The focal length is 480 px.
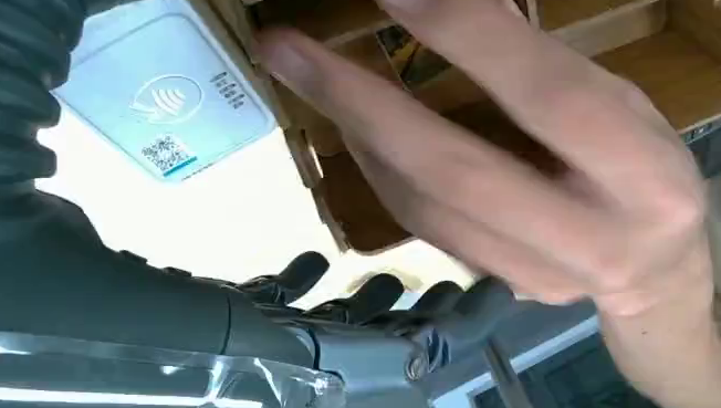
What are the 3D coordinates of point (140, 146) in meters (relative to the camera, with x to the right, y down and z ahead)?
(-0.115, -0.030, 0.253)

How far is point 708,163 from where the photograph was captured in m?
0.50

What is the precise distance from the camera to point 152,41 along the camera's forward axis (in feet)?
0.69

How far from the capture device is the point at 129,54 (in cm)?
21.3

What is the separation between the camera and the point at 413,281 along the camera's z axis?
0.50 m

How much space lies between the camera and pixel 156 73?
0.22 metres

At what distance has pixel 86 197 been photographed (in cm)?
27.5

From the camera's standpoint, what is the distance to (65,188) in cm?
26.6

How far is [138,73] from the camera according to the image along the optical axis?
22.1cm

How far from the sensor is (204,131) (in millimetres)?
259
